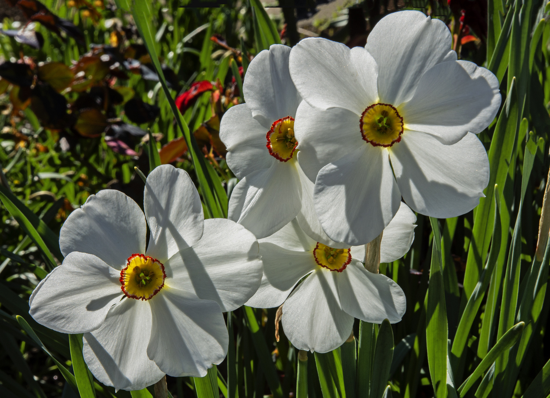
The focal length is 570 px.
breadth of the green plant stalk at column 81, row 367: 0.5 centimetres
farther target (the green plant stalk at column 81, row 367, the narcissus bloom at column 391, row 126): the green plant stalk
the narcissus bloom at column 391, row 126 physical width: 6.4 centimetres
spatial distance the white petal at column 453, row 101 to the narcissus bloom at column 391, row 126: 1.7 centimetres
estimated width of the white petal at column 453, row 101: 2.6 centimetres
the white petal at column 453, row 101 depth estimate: 14.9 centimetres
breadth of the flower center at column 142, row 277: 1.4 centimetres
